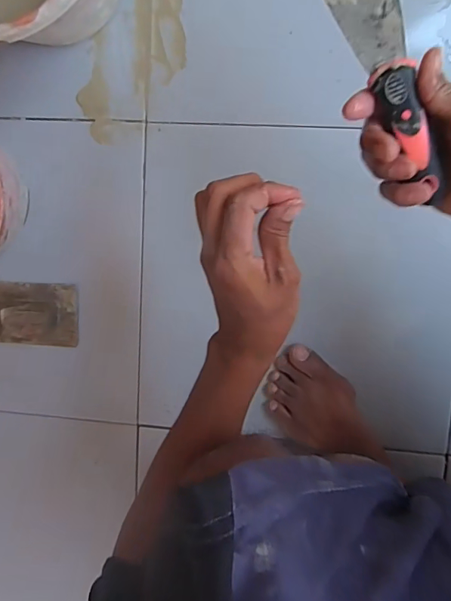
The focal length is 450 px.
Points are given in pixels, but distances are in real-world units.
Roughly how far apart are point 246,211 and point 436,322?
39.6 cm

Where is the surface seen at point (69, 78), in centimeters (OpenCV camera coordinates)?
(-19.3, -27.3, 50.7)

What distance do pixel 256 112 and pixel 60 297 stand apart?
0.346 meters

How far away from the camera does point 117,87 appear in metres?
0.510

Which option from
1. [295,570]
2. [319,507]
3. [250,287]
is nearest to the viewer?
[295,570]

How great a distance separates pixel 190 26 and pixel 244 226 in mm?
339

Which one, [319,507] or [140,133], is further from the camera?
[140,133]

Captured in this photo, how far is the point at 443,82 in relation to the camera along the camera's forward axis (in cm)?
29.2

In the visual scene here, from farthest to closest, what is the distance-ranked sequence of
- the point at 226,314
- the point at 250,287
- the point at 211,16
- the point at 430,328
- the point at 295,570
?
1. the point at 430,328
2. the point at 211,16
3. the point at 226,314
4. the point at 250,287
5. the point at 295,570

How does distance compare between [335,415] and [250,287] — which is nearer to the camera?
[250,287]

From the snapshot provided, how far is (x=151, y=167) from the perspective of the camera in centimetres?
53.9

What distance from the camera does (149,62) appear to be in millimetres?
501

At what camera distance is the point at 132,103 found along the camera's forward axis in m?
0.515

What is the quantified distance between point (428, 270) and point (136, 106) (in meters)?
0.421

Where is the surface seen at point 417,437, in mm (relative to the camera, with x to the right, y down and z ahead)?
(247, 174, 628)

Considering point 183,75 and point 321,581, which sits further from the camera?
point 183,75

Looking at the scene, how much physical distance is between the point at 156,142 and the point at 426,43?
1.100 ft

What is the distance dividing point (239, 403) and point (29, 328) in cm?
30.4

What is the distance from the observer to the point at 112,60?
50.1 cm

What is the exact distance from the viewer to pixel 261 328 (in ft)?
1.097

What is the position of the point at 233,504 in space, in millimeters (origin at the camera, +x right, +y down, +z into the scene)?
(2, 82, 194)

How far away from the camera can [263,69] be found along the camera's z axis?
1.690 ft

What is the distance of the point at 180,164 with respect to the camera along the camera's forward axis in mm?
549
